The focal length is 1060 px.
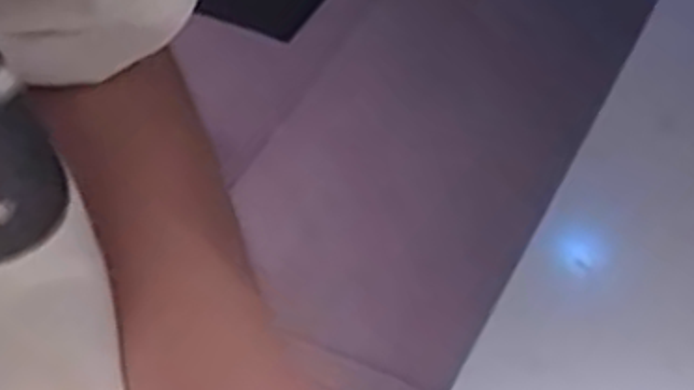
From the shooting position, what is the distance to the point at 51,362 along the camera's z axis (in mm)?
289

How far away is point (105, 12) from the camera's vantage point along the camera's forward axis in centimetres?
31.4

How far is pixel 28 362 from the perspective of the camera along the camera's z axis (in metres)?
0.286

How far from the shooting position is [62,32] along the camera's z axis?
31.3 centimetres

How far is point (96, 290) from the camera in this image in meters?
0.280

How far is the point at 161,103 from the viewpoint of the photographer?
324 mm

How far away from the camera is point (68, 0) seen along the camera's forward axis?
30.8 cm

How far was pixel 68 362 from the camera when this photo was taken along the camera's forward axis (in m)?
0.291

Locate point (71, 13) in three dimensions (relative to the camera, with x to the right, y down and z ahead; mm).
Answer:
(-76, -51, 310)

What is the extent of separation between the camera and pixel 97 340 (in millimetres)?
290
